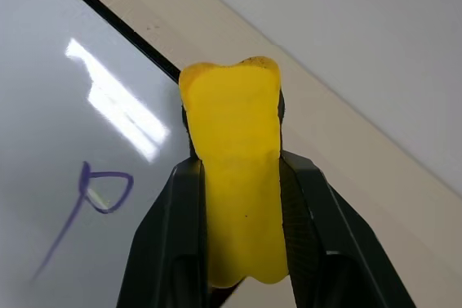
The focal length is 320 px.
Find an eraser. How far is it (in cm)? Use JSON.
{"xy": [236, 176], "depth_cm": 9.2}
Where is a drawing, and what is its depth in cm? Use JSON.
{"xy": [103, 194], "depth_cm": 12.9}
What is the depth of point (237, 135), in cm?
9.7
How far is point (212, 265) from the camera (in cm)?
8.7
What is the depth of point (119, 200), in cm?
13.0
